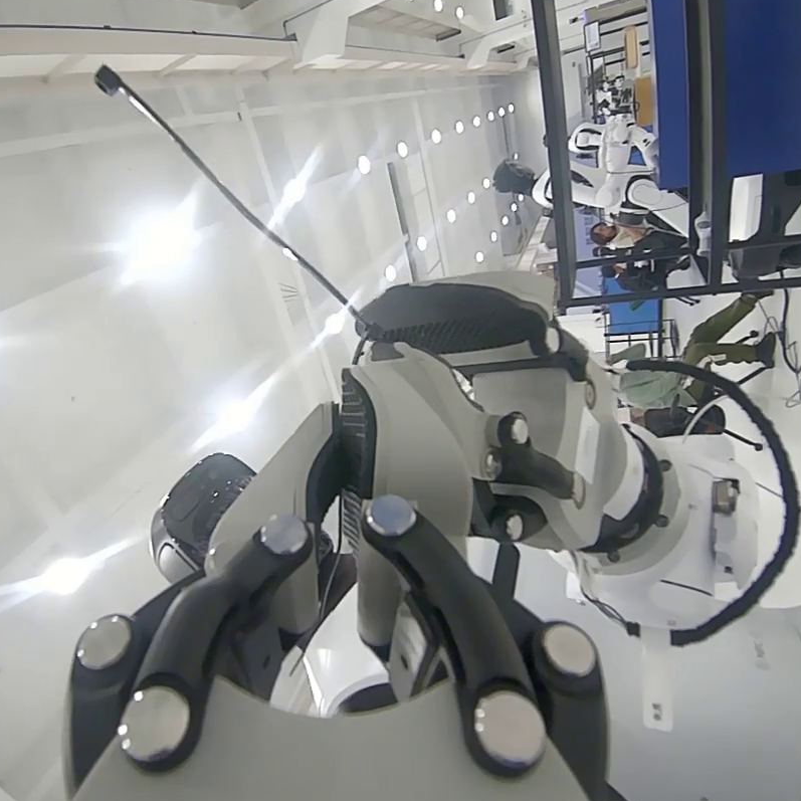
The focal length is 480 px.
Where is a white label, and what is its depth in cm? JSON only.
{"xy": [658, 691], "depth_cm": 40.2}
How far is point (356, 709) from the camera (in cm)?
43.6
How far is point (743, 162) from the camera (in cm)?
137.2
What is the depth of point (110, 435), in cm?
498.3
